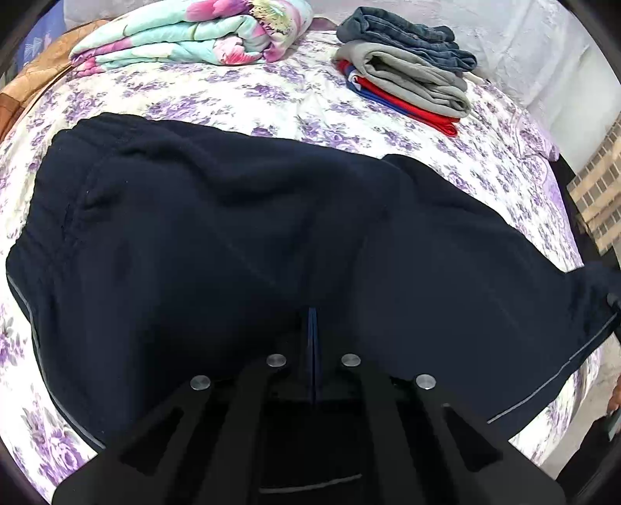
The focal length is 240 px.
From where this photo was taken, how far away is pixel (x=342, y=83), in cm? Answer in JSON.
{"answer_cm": 30.4}
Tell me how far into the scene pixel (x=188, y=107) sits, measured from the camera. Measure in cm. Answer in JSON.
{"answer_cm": 17.3}
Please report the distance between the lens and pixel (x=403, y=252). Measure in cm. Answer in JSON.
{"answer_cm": 14.9}
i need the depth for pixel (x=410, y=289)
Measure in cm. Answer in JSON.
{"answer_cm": 13.7}
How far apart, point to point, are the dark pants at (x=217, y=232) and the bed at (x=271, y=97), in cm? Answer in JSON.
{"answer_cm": 18.9}
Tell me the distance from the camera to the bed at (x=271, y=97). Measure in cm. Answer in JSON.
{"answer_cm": 20.5}
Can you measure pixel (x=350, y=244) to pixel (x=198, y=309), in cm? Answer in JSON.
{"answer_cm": 8.5}
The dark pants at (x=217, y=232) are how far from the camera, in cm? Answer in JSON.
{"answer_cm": 9.4}
